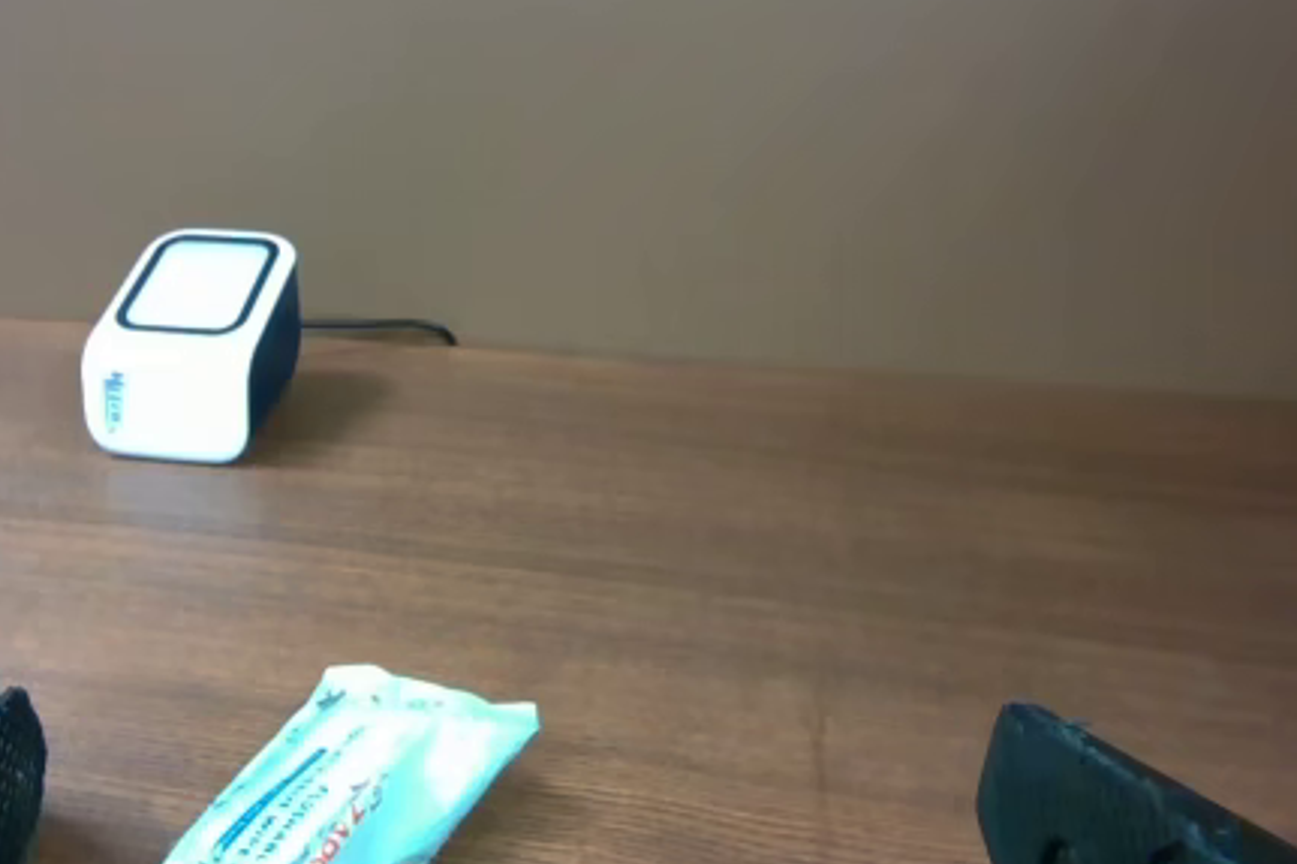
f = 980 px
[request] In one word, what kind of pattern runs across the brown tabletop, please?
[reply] Grain
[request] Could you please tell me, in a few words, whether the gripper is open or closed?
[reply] It is open.
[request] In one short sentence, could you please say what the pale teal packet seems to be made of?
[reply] It seems to be made of thin, flexible plastic.
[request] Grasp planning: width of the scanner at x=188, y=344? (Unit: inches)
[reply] 4.4 in
